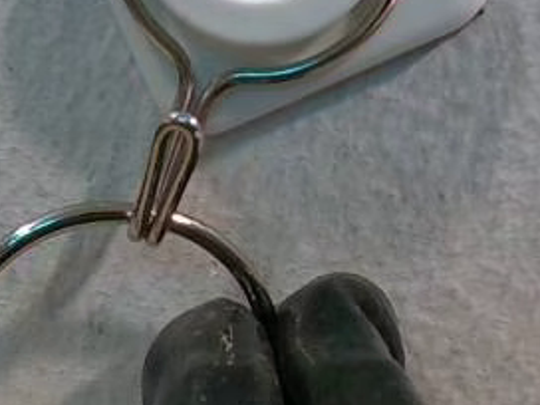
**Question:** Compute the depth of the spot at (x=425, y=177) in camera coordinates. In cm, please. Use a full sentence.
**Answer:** The camera is separated from the spot at (x=425, y=177) by 10.7 cm.

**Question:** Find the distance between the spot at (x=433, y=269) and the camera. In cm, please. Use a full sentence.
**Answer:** In this image, the depth of the spot at (x=433, y=269) is roughly 11.0 cm.

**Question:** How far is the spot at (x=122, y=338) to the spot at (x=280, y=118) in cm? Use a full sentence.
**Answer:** The real-world distance between the spot at (x=122, y=338) and the spot at (x=280, y=118) is approximately 3.9 cm.

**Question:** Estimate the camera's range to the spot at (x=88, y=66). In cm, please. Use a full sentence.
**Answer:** The depth at the spot at (x=88, y=66) is 10.5 cm.

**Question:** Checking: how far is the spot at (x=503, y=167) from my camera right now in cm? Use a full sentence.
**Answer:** From where the picture was taken, the spot at (x=503, y=167) is about 10.6 cm away.

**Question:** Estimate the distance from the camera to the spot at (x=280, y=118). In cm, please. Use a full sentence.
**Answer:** The range from the camera to the spot at (x=280, y=118) is 10.6 cm.

